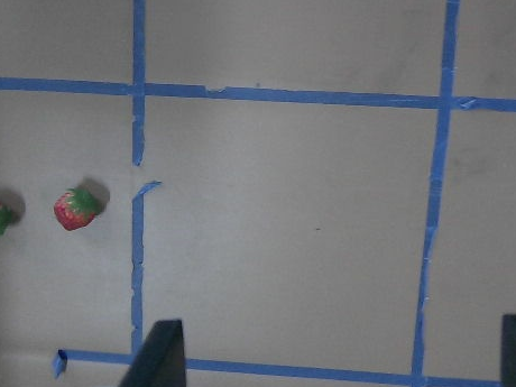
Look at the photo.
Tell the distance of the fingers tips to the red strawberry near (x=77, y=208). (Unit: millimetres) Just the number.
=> 314
